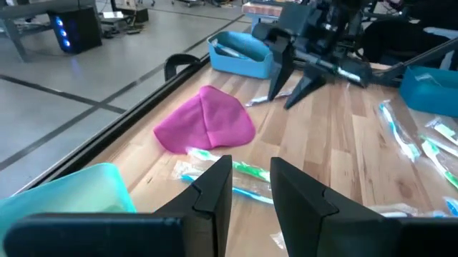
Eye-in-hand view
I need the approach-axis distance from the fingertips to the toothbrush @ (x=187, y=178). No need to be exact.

200 mm

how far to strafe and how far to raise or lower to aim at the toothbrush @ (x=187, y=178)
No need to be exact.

75 mm left, 127 mm down

